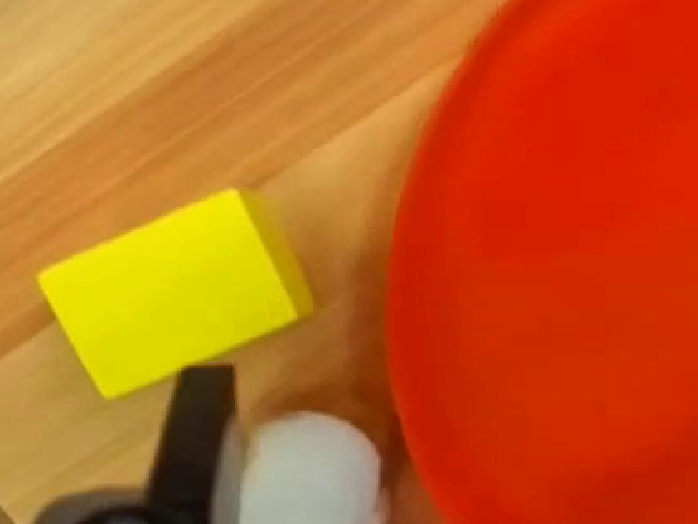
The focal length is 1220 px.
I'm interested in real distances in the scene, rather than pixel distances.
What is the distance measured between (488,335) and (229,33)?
85 millimetres

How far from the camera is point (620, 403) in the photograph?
27.2 cm

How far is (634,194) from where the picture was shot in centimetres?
25.9

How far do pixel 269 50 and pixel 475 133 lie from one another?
46 mm

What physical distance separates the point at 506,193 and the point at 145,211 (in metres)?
0.077

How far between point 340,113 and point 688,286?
0.085 metres

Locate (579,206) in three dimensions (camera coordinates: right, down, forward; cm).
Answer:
(4.9, -1.2, 25.9)

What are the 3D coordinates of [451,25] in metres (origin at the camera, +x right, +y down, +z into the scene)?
(0.021, -0.049, 0.249)

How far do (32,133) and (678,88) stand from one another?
0.134 metres

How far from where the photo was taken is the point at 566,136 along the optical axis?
0.833ft

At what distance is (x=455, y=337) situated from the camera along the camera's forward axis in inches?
10.40

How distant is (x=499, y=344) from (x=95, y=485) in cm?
9.7

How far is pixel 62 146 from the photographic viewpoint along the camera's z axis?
0.833ft

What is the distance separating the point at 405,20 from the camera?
24.9 centimetres

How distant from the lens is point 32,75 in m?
0.249

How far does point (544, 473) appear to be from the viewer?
0.275m

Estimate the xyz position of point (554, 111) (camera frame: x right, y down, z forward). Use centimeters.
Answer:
(4.3, -3.1, 25.2)

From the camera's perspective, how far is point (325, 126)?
25.5cm
